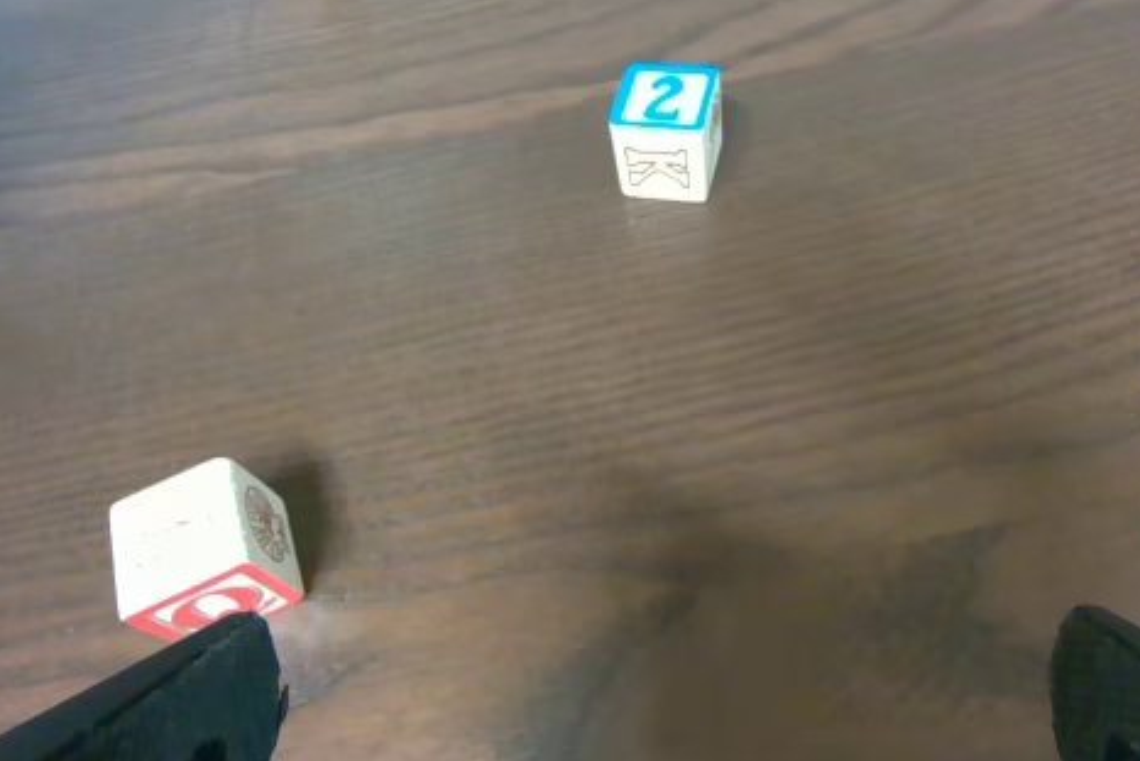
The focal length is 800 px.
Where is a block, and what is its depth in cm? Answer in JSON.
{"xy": [664, 118], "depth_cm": 23.5}
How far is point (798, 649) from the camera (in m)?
0.183
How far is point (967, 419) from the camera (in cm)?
20.8
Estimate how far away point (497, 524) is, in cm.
20.6
